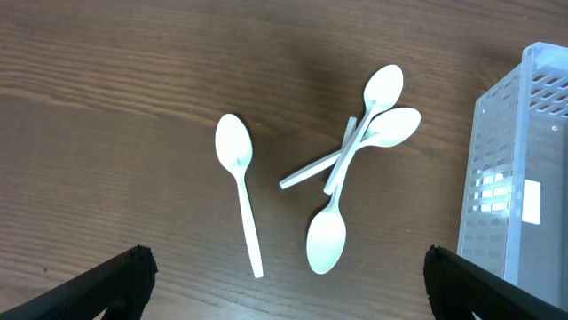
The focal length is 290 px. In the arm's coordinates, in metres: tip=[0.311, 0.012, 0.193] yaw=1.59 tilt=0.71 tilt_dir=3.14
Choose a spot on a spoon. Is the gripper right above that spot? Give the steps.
Spoon: pixel (233, 145)
Going straight down, the gripper lands at: (279, 245)
Offset right in the picture: about -0.050 m
Offset up in the picture: about 0.101 m
Picture right, in the arm's axes = (cos(yaw), sin(yaw)) = (cos(1.59), sin(1.59)) = (-0.019, 1.000)
Picture up, in the arm's axes = (-sin(yaw), cos(yaw)) = (-1.000, -0.019)
Move = offset right * picture right + offset up * picture up = -0.050 * (-0.019, 1.000) + 0.101 * (-1.000, -0.019) = (-0.100, -0.052) m
Goal = tip + move = (0.311, 0.012) + (-0.100, -0.052) = (0.211, -0.040) m
Distance to move = sqrt((-0.100)^2 + (-0.052)^2) = 0.113 m
Lined up (within 0.02 m)? 0.113 >= 0.02, so no
